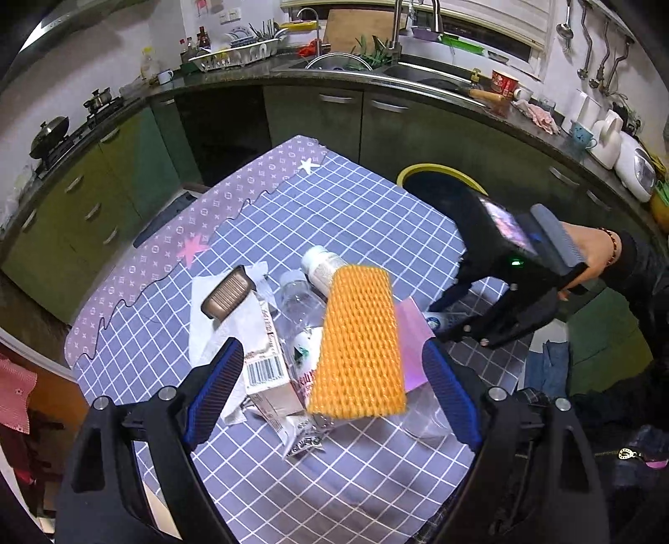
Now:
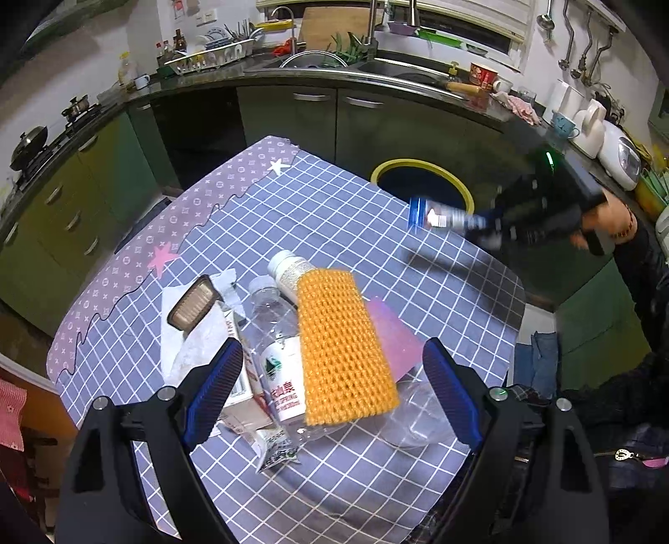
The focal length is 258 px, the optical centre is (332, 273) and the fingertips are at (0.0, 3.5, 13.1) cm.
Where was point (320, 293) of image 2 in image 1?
[347, 288]
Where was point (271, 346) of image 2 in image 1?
[299, 335]
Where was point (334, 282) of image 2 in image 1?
[364, 278]
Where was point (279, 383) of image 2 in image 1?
[306, 371]
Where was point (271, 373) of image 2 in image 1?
[299, 362]
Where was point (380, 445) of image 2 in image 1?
[401, 436]
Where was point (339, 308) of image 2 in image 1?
[363, 304]
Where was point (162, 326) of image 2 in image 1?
[191, 314]
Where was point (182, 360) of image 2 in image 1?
[214, 348]
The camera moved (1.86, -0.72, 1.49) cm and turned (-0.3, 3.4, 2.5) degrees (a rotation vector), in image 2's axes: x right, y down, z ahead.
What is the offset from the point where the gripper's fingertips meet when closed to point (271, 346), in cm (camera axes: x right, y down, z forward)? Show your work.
Match in image 1: (299, 335)
Lens distortion: too large to triangulate
Depth ~ 21.8 cm
Right of the camera ~ -5.3 cm
Down from the camera ~ 6.5 cm
Offset = (right, down, depth) - fingertips = (-5.3, 6.5, 21.8) - (0.0, 3.5, 13.1) = (-5.3, 3.0, 8.7) cm
Is that point where the fingertips would close? no
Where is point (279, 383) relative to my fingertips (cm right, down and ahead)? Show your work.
Match in image 1: (306, 371)
Lens distortion: too large to triangulate
Depth ~ 19.7 cm
Right of the camera ~ -4.4 cm
Down from the camera ~ 9.1 cm
Offset = (right, down, depth) - fingertips = (-4.4, 9.1, 19.7) - (0.0, 3.5, 13.1) = (-4.4, 5.6, 6.6) cm
Is that point where the fingertips would close? no
